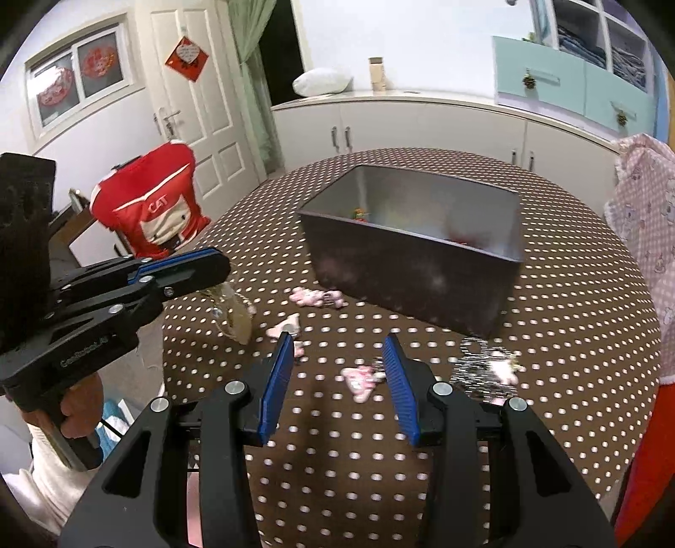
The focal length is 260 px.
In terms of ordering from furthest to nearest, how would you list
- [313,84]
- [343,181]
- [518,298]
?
[313,84], [343,181], [518,298]

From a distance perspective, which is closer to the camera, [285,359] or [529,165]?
[285,359]

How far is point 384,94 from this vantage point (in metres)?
0.898

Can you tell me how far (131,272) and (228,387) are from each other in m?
0.109

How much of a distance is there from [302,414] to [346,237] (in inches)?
4.24

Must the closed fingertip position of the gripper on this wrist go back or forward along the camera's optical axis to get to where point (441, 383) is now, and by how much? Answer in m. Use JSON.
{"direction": "back", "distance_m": 0.054}

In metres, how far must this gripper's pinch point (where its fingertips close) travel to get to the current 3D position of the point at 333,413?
0.042

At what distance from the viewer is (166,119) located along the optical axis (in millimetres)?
1174

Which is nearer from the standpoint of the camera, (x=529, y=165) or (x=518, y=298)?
(x=518, y=298)

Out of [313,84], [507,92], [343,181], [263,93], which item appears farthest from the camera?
[263,93]

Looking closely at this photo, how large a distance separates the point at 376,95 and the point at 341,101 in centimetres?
14.7

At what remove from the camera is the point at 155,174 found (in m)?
0.736

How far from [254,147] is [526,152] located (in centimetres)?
212.7

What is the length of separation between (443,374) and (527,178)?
0.366 metres

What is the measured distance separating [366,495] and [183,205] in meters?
1.000

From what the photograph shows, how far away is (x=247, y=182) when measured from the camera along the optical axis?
6.933 ft

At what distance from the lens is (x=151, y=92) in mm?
993

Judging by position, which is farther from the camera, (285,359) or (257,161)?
(257,161)

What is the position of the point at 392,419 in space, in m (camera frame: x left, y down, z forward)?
(-0.031, 0.079, 0.124)

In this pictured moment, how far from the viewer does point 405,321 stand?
17.0 centimetres

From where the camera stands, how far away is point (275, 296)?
203mm

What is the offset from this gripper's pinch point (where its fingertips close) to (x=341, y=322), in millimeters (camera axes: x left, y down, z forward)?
(-2, -4, 48)

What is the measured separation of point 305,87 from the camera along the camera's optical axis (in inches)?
45.09

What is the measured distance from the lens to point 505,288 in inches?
4.56

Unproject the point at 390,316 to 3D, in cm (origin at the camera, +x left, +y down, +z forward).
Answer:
(-3.7, 2.9, 17.5)

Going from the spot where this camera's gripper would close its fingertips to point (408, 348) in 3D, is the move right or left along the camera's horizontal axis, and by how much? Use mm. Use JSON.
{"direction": "right", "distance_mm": 44}

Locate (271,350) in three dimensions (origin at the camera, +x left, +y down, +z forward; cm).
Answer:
(4.4, 5.1, 16.8)
